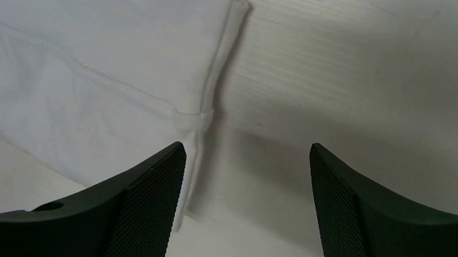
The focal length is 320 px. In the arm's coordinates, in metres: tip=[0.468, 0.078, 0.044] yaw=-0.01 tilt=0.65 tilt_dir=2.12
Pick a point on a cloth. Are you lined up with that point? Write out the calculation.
Cloth: at (116, 44)
Where the gripper would land, going straight down: (267, 128)
Error right in the image ≈ -0.100 m
Error up in the image ≈ 0.040 m
Image right, in the arm's axes = (cos(yaw), sin(yaw)) = (cos(-0.01), sin(-0.01)) = (1.000, -0.010)
Image up, in the arm's axes = (-sin(yaw), cos(yaw)) = (0.010, 1.000)
Move = error right × image right + error up × image up = -0.100 × (1.000, -0.010) + 0.040 × (0.010, 1.000) = (-0.100, 0.041) m
Target = tip + move = (0.468, 0.078) + (-0.100, 0.041) = (0.368, 0.119) m
Distance to move = √((-0.100)² + 0.041²) = 0.108 m
Lined up (within 0.02 m)? 0.108 ≥ 0.02, so no
